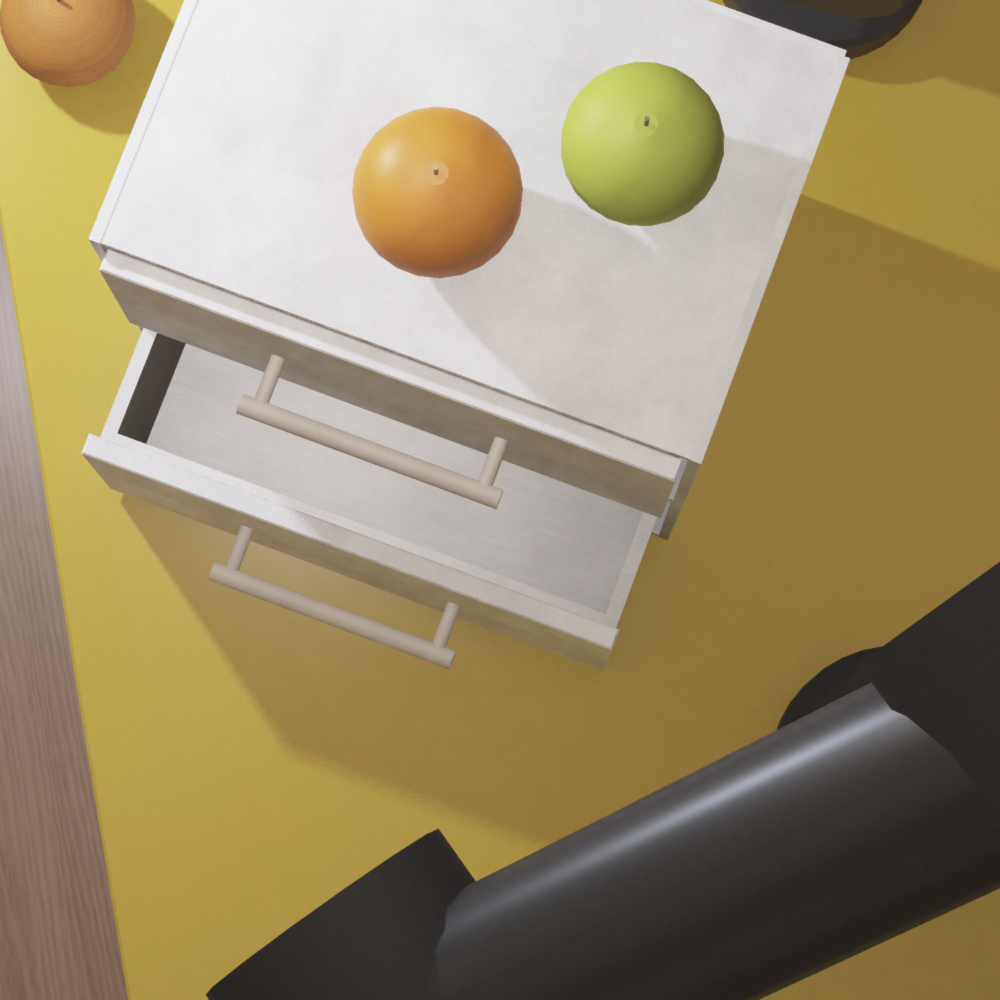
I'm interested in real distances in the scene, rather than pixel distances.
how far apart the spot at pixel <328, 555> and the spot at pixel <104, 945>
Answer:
About 79 centimetres
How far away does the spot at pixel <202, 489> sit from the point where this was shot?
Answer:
About 165 centimetres
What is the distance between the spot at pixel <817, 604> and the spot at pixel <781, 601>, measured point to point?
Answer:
About 2 centimetres
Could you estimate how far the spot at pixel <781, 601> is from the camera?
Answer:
About 178 centimetres
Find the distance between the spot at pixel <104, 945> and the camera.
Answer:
About 239 centimetres
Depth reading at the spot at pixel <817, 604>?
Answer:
About 178 centimetres
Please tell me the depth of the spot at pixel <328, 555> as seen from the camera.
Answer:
About 170 centimetres
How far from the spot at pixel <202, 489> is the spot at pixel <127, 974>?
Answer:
About 30 centimetres
